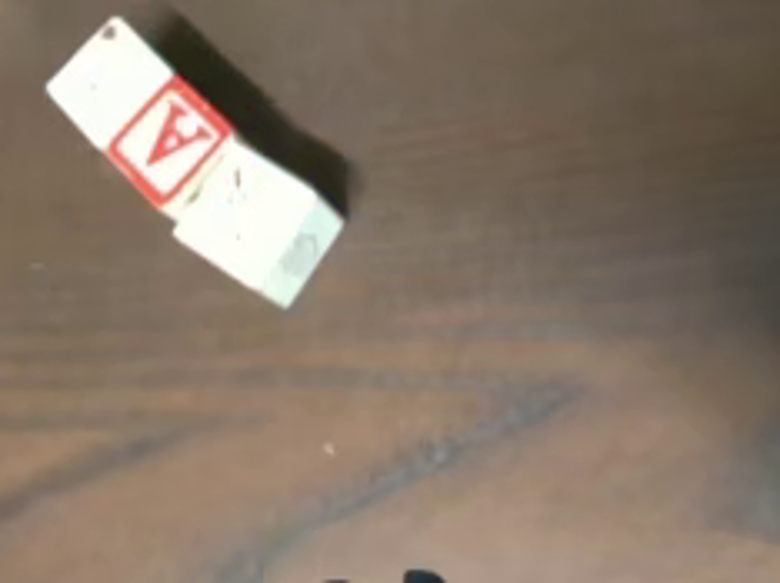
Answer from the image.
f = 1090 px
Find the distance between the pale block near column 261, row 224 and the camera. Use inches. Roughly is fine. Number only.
11
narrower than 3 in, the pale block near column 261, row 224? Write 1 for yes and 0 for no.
1
